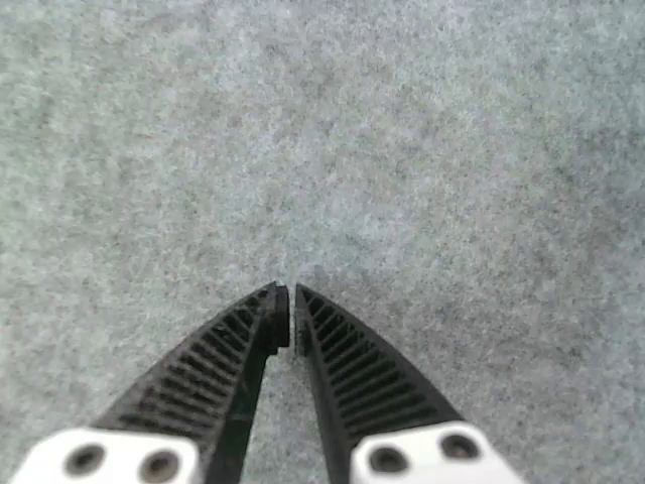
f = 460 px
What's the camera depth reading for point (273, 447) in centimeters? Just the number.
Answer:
13.1
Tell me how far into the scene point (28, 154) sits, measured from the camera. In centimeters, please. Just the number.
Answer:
13.2
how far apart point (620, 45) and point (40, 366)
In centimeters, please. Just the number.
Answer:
20.1
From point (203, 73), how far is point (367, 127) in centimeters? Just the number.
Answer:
5.2
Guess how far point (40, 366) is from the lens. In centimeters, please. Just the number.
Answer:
12.8
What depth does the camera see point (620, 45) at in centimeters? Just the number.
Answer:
14.7
